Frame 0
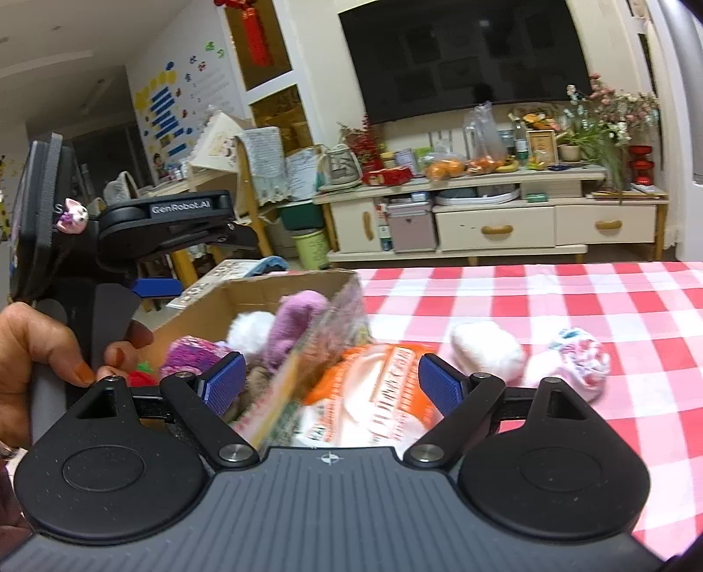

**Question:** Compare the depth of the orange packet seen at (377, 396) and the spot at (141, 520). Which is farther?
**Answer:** orange packet seen at (377, 396)

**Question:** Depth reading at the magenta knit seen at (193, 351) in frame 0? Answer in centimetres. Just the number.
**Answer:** 25.0

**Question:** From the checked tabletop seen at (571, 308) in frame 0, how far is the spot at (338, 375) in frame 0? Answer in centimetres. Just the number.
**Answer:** 31.5

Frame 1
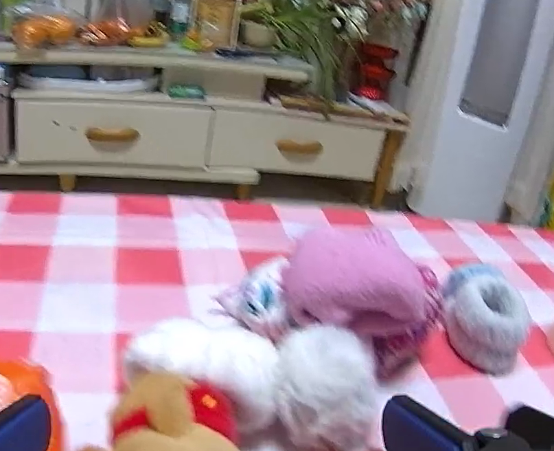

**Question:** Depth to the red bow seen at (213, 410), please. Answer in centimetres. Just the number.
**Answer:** 21.0

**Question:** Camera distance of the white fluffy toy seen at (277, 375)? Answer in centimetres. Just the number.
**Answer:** 26.3

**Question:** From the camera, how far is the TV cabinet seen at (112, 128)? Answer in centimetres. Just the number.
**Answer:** 130.7

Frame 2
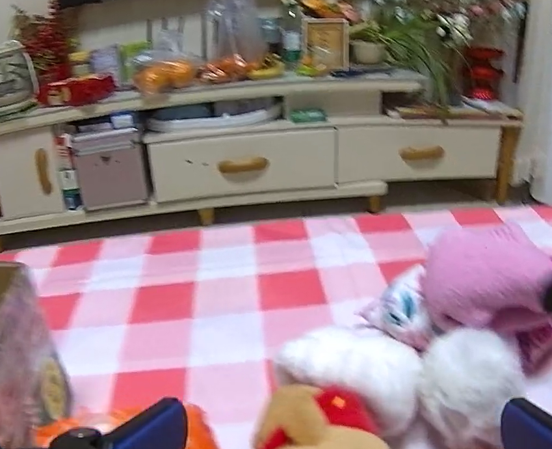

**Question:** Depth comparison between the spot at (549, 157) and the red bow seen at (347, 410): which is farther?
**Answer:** spot at (549, 157)

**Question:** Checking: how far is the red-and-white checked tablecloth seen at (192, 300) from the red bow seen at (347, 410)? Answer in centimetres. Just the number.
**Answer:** 20.9

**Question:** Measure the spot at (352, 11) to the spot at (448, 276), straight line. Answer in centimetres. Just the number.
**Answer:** 141.1

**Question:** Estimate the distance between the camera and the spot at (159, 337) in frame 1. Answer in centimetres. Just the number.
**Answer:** 25.9

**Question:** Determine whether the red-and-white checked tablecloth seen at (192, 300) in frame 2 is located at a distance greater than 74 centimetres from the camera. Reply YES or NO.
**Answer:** NO

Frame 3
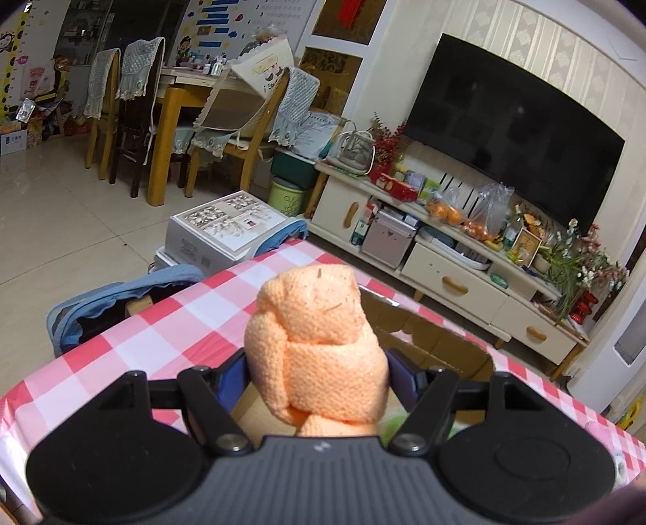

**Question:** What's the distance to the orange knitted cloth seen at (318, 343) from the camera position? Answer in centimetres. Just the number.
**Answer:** 11.3

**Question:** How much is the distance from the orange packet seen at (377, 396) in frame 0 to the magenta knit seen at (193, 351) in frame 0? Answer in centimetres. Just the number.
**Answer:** 15.4

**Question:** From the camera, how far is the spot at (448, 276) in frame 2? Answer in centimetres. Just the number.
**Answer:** 27.7

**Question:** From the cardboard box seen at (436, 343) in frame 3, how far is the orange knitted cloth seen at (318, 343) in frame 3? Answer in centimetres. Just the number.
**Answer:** 24.7

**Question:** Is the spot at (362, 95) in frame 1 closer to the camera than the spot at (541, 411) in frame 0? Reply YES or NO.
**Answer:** NO

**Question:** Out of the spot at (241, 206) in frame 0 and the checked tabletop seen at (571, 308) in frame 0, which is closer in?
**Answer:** checked tabletop seen at (571, 308) in frame 0

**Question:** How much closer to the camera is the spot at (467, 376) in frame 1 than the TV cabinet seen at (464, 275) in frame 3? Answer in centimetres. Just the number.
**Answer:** 96.1

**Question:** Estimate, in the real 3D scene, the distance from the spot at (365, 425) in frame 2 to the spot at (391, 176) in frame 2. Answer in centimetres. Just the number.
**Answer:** 128.8

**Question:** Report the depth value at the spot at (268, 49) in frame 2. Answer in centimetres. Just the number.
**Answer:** 149.6

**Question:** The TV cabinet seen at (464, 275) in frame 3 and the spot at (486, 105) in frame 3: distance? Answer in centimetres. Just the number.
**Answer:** 90.3

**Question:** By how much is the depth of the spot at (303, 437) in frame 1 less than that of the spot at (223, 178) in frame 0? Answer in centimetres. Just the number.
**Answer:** 133.5

